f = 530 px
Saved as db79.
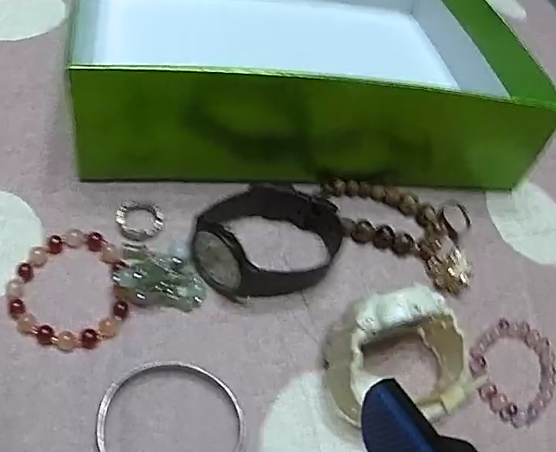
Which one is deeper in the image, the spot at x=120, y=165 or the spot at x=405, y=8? the spot at x=405, y=8
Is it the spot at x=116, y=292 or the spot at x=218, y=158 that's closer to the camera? the spot at x=116, y=292
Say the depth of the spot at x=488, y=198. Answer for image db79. roughly 32.0 centimetres
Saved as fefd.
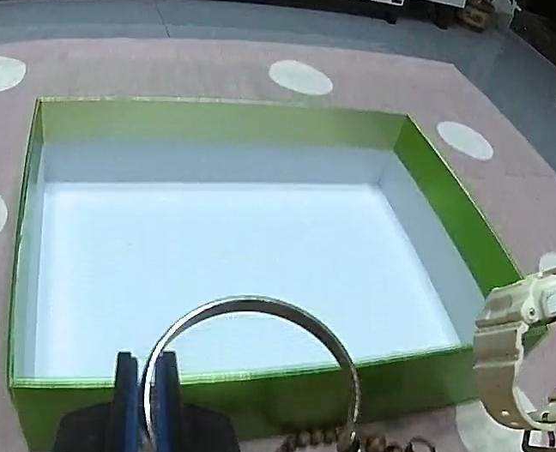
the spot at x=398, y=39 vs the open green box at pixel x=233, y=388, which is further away the spot at x=398, y=39
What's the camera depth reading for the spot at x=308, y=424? roughly 25.7 centimetres
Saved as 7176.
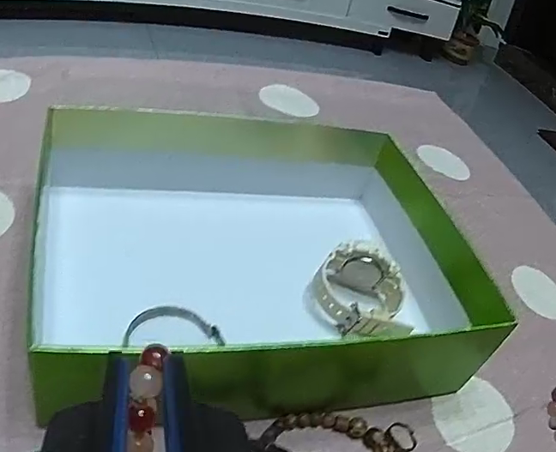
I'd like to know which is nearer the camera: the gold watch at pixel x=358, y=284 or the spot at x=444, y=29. the gold watch at pixel x=358, y=284
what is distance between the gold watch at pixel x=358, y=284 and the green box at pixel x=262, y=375 roughly 14.9 centimetres
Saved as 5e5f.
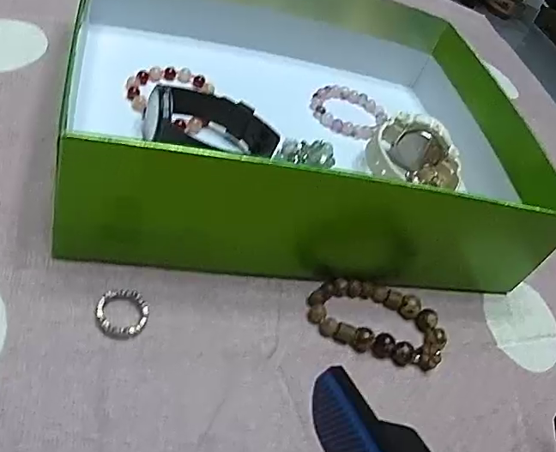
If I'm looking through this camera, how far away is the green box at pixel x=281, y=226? roughly 22.2 centimetres
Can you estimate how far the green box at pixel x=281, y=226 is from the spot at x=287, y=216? roughly 0.7 centimetres
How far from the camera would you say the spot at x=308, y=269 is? roughly 25.2 centimetres
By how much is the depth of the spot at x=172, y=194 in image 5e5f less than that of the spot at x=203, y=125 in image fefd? 15.7 centimetres
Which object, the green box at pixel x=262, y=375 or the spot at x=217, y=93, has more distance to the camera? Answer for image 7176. the spot at x=217, y=93
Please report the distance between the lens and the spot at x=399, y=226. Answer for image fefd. roughly 41.2 centimetres
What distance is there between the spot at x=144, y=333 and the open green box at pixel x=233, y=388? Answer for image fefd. roughly 9.9 centimetres
